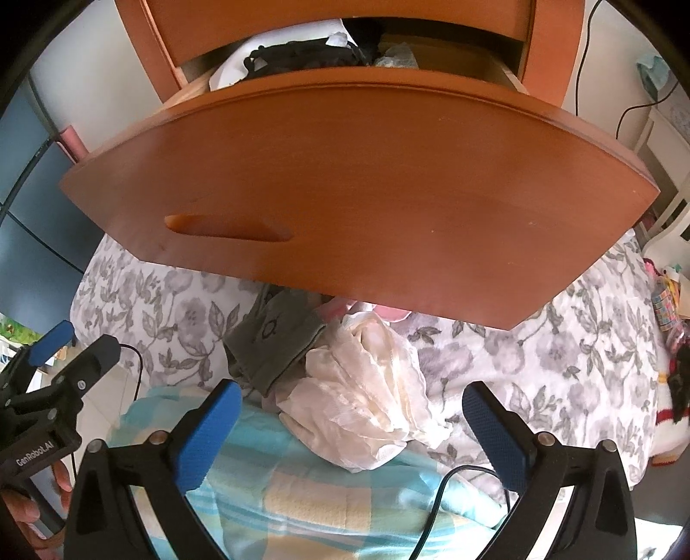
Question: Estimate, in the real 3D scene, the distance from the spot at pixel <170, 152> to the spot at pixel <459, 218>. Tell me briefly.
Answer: The distance is about 0.12 metres.

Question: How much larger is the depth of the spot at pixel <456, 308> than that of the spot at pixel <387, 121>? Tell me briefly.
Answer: 0.10 metres.

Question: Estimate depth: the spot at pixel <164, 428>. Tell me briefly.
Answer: The depth is 0.15 metres.

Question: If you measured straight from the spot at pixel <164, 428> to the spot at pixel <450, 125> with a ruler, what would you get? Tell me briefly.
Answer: Estimated: 0.24 metres.

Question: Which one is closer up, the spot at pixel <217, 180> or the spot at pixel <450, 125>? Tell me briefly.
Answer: Closer: the spot at pixel <450, 125>

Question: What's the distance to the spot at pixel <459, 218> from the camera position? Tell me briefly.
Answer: Close to 0.09 metres.

